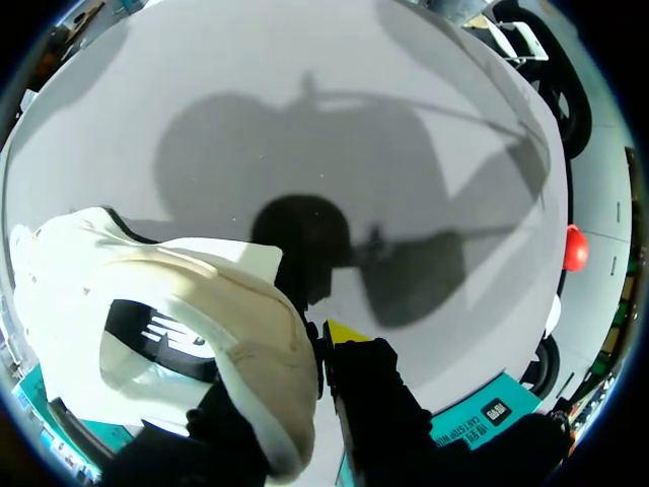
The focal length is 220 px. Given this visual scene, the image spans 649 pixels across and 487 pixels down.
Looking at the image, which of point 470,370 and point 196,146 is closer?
point 196,146

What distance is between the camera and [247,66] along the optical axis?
4.70 inches

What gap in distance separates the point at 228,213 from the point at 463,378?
0.373 meters

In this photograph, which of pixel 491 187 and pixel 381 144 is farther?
pixel 491 187

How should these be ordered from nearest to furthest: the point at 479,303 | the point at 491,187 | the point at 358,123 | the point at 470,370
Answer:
the point at 358,123, the point at 491,187, the point at 479,303, the point at 470,370

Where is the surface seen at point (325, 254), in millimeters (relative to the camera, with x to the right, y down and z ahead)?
(6, 9, 151)

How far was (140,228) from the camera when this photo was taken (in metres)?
0.125

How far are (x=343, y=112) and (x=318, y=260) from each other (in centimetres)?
11.1

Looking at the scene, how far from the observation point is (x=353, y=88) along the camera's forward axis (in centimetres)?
13.5

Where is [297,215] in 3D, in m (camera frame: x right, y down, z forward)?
(-0.012, -0.017, 0.144)

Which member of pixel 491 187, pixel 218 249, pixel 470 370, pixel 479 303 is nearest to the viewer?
pixel 218 249

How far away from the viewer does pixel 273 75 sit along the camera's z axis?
125mm

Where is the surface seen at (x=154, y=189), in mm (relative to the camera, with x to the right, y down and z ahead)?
(-120, -39, 123)

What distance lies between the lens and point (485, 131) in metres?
0.161

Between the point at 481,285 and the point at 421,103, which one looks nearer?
the point at 421,103

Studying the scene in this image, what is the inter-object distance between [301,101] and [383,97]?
0.068 meters

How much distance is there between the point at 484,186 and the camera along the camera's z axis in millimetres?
168

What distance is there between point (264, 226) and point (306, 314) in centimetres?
7.2

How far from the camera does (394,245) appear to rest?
0.159m

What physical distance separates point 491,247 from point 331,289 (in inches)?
7.45

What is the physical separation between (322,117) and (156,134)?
0.130 meters

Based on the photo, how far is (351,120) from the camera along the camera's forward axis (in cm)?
13.9

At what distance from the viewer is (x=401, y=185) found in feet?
0.501
